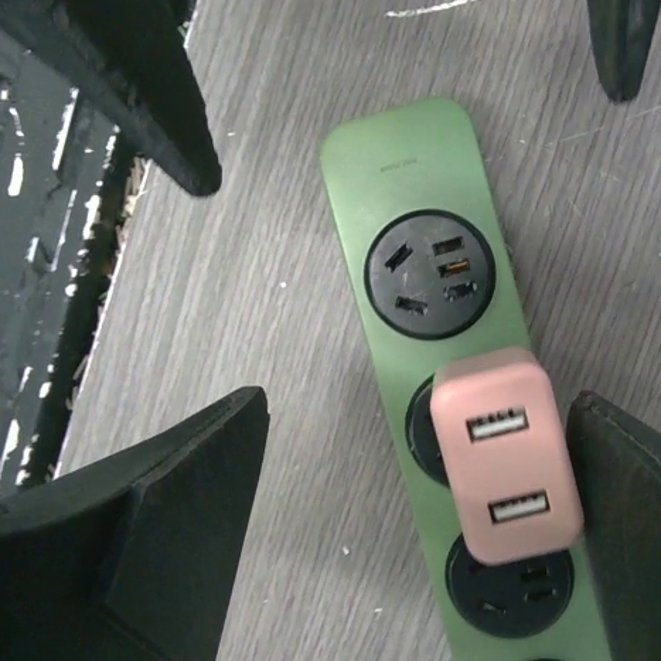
(1) Looking at the image, is the pink plug situated on the gripper's left or right?
Solution: right
(2) How far are you from the green power strip? Measure from the fingertips.
Solution: approx. 7.0 centimetres
